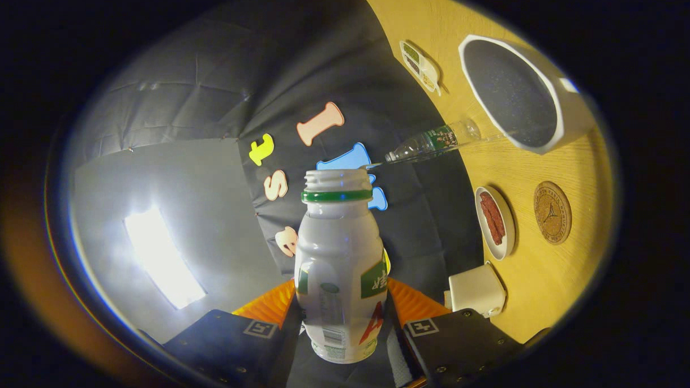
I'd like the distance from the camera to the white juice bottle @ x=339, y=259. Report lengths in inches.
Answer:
around 3.3 inches
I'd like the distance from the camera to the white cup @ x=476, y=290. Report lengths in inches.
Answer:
around 12.4 inches
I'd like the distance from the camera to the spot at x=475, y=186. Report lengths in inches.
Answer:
around 17.0 inches
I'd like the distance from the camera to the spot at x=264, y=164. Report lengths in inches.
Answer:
around 44.9 inches
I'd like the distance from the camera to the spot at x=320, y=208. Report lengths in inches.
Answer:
around 3.6 inches
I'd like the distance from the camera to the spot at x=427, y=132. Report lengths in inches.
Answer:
around 13.6 inches
